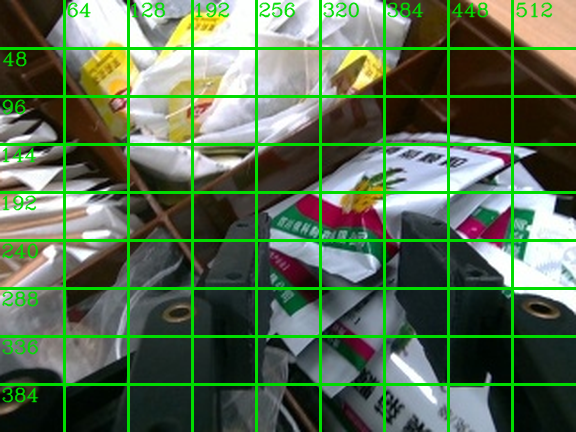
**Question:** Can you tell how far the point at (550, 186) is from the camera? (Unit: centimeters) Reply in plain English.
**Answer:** About 14.6 cm.

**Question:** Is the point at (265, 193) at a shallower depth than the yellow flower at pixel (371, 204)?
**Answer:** no

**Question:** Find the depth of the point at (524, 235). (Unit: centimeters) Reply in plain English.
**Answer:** Looks like 12.0 cm.

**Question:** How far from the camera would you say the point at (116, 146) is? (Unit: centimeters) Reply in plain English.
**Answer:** The camera is 12.5 cm from the point at (116, 146).

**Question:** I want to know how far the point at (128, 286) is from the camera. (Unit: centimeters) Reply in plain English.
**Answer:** The depth is 10.8 cm.

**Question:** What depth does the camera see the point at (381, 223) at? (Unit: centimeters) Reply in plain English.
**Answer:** Roughly 9.8 cm from the viewpoint.

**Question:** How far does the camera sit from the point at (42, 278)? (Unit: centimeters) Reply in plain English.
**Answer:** I'd say 10.8 cm.

